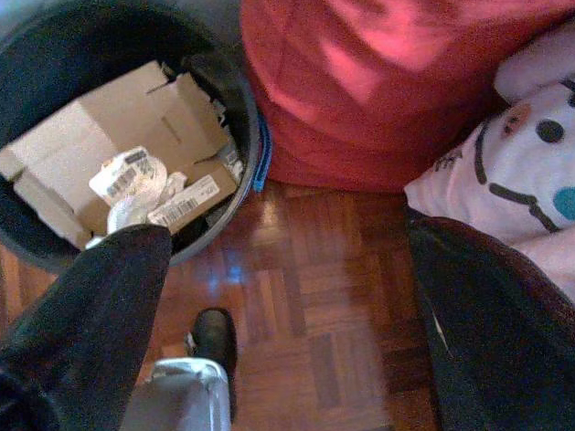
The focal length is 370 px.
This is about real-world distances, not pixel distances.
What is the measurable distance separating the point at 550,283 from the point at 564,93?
0.30 m

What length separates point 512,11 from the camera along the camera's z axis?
0.779 ft

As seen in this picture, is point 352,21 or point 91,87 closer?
point 352,21

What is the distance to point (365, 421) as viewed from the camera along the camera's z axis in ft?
2.01

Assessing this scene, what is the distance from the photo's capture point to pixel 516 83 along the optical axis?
0.33 metres

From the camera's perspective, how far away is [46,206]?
1.279ft

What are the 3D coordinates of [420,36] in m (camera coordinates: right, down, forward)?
(0.094, -0.127, 0.259)

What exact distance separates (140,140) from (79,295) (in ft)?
1.43

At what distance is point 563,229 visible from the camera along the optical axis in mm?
299

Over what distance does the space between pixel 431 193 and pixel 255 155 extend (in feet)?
0.67

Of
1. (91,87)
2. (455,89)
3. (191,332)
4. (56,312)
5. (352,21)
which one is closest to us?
(56,312)

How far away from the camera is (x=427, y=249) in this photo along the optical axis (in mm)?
93

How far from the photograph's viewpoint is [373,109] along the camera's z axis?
0.36 meters

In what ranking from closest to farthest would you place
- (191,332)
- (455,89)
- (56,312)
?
(56,312), (455,89), (191,332)

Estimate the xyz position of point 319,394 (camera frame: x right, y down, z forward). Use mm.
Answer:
(53, 295, 612)

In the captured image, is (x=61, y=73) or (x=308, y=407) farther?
(x=308, y=407)

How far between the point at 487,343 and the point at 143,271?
0.07 meters

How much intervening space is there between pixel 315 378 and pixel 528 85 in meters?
0.51

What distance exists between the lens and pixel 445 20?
244mm

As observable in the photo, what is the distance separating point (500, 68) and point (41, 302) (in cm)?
39.5

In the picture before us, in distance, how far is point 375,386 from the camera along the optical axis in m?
0.62

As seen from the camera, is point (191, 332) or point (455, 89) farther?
point (191, 332)

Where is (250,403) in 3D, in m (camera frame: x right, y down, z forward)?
(-0.061, 0.305, 0.602)
